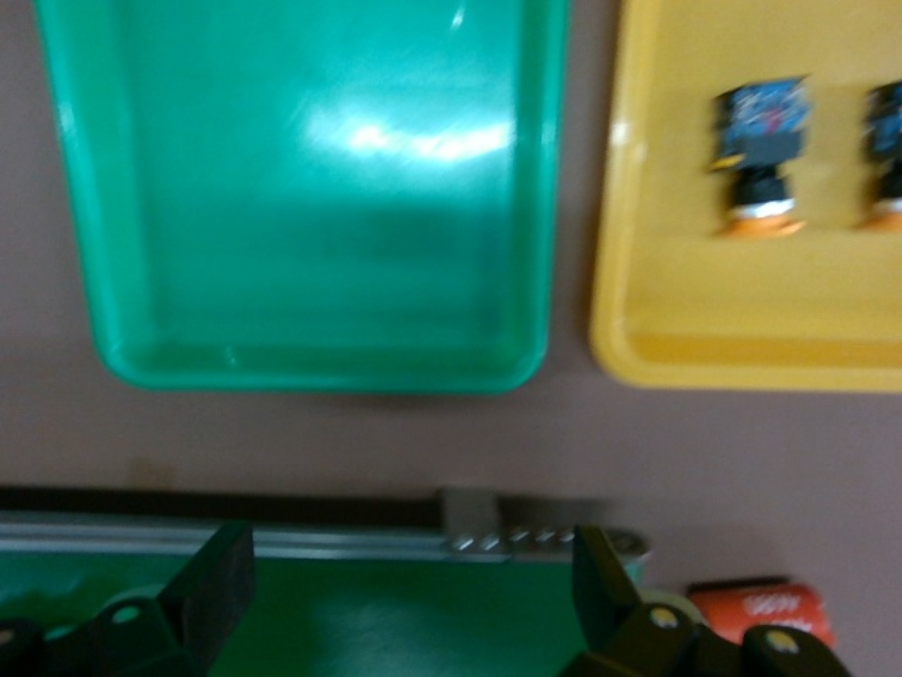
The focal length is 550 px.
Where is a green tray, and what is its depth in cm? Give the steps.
Pixel: (303, 212)
Opposite edges: (69, 196), (554, 196)
Apparent size = 554 - 69 = 485 px
Physical size ≈ 25.2 cm
Depth = focal length · physical size / apparent size = 550 · 25.2 / 485 = 28.6 cm
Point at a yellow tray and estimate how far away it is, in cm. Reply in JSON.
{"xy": [733, 312], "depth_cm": 33.4}
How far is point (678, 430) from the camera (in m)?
0.354
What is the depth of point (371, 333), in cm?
32.9
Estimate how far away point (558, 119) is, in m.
0.280
